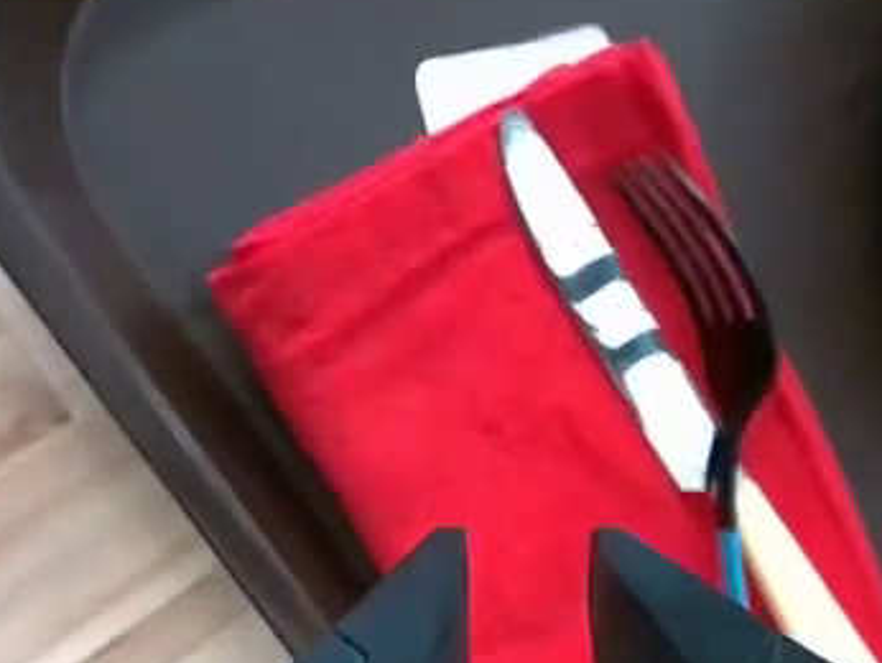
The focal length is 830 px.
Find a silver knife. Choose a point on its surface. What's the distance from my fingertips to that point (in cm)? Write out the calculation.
Where the fingertips would meet: at (538, 571), depth ≈ 11.0 cm
Silver knife: at (585, 263), depth ≈ 20.0 cm
Ahead = object depth − fingertip depth = 20.0 − 11.0 = 9.0 cm
Right of the fingertips ≈ 2.0 cm
Down from the fingertips ≈ -5.9 cm
Straight-line distance = √(ahead² + right² + down²) = √(9.0² + 2.0² + (-5.9)²) = 10.9 cm
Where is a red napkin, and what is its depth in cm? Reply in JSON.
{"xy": [460, 416], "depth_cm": 19.4}
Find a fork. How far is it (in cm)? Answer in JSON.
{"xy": [686, 225], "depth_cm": 20.5}
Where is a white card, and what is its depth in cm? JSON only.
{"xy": [470, 77], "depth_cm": 20.5}
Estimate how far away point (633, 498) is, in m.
0.209
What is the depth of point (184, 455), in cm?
17.1
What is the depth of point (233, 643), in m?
0.191
